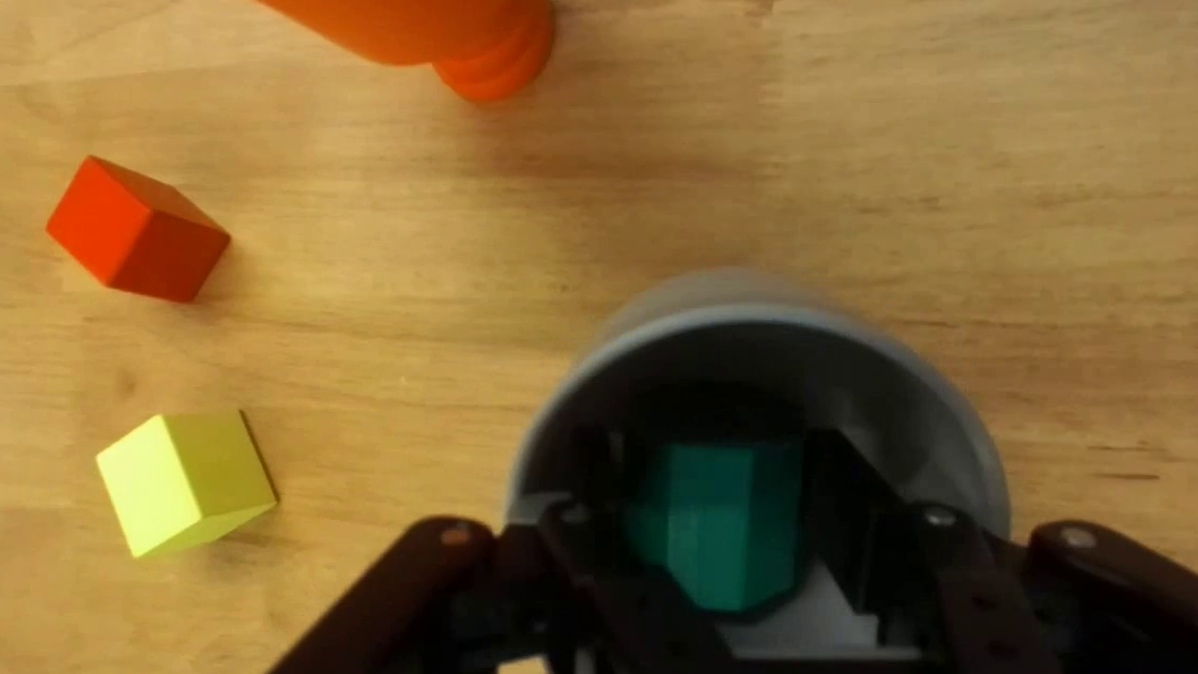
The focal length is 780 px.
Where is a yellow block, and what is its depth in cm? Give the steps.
Pixel: (187, 487)
Edges: (160, 414), (210, 541)
Size in the image = √((210 - 160)² + (541 - 414)²) = 136 px
Actual size ≈ 4.1 cm
Depth = focal length · actual size / size in the image = 780 · 4.1 / 136 = 23.5 cm
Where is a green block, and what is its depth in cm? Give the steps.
Pixel: (717, 526)
Edges: (715, 443), (715, 611)
Size in the image = 611 - 443 = 168 px
Actual size ≈ 3.4 cm
Depth = focal length · actual size / size in the image = 780 · 3.4 / 168 = 15.8 cm
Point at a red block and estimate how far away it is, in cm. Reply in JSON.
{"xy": [139, 231], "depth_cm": 22.8}
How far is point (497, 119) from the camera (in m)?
0.230
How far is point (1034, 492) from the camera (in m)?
0.183
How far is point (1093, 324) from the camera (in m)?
0.181
